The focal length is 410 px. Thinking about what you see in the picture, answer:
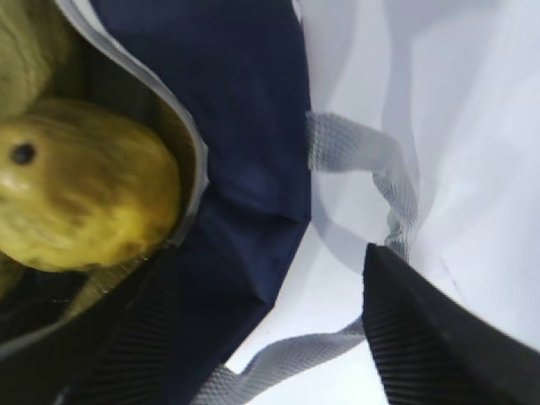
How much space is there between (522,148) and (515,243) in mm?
48

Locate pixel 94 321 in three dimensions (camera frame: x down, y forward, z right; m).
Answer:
(0.026, 0.080, -0.034)

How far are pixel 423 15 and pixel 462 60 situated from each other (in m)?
0.030

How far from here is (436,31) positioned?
21.3 cm

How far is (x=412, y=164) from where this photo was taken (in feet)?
0.726

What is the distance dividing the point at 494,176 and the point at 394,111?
6.0cm

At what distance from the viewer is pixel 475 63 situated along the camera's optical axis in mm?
209

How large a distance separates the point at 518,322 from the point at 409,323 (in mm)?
170

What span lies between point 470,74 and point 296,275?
14.5 centimetres

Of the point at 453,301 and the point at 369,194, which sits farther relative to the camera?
the point at 369,194

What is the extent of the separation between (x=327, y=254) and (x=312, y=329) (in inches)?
1.95

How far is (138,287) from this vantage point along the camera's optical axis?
0.305 feet

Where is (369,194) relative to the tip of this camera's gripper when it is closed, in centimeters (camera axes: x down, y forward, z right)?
(-2.1, 10.6, 5.5)

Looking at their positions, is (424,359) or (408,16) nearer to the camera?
(424,359)

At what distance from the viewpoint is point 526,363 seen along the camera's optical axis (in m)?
0.066

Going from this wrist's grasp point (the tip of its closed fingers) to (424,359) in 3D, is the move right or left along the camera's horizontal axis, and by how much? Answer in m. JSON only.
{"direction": "right", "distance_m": 0.030}

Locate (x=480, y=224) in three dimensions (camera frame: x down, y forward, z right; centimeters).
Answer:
(2.0, 21.6, 10.8)

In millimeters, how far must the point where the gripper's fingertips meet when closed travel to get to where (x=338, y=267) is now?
129

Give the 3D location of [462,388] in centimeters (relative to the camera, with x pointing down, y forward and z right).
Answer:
(3.1, 6.4, 2.9)

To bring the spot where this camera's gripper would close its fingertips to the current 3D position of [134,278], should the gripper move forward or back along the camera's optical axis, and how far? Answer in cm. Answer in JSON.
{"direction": "back", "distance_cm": 2.4}

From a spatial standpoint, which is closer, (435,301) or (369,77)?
(435,301)

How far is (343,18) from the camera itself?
0.731 ft

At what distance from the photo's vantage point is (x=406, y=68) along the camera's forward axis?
219mm

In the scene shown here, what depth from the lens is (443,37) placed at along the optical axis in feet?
0.696

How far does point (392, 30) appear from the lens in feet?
0.717
